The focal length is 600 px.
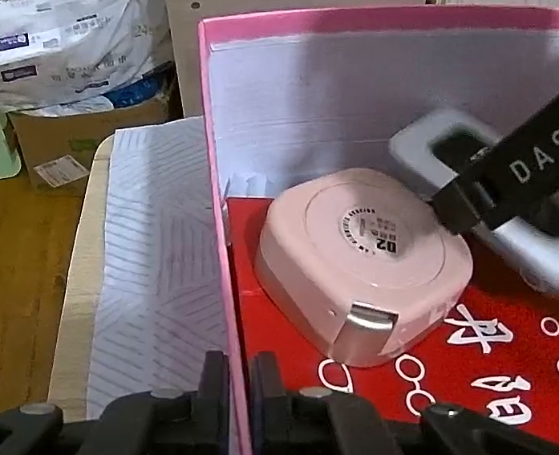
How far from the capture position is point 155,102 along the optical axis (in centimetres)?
123.8

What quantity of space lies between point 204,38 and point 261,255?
0.299ft

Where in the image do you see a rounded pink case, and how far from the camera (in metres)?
(364, 269), 0.220 metres

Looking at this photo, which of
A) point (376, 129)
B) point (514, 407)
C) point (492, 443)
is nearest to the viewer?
point (492, 443)

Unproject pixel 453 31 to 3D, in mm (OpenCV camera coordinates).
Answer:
(81, -89, 257)

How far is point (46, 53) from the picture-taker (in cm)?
105.9

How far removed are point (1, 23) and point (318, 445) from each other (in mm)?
1169

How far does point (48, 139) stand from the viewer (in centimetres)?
126.0

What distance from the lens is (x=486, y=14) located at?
25.3 centimetres

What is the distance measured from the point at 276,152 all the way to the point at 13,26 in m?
0.978

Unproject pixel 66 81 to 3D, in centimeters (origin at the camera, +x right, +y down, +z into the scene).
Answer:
(-43.1, -30.0, 115.2)

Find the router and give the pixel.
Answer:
(553,255)

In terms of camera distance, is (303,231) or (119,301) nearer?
(303,231)

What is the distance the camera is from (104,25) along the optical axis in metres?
1.091

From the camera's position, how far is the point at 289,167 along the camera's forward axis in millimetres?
289

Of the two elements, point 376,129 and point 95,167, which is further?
point 95,167

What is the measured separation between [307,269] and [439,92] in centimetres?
11.8

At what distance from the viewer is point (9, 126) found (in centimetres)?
134.8

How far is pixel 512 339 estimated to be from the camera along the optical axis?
240 mm

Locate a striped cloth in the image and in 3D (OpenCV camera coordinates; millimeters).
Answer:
(140, 242), at (-67, 7, 285)
